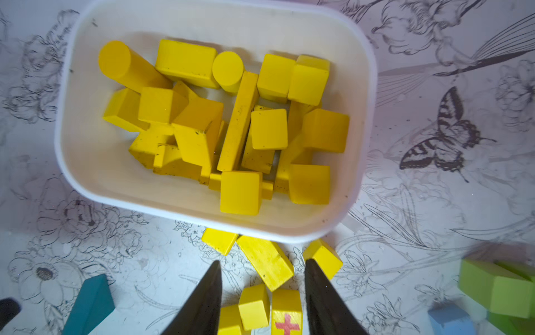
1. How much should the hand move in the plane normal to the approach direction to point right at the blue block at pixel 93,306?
Left by 18.2 centimeters, down by 13.0 centimeters
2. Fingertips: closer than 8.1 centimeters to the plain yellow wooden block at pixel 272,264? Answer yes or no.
No
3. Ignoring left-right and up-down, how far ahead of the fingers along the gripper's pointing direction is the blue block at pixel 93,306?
About 5.3 centimeters
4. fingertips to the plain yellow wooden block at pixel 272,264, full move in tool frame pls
Right by 0.9 centimeters, down by 8.1 centimeters, forward by 6.5 centimeters
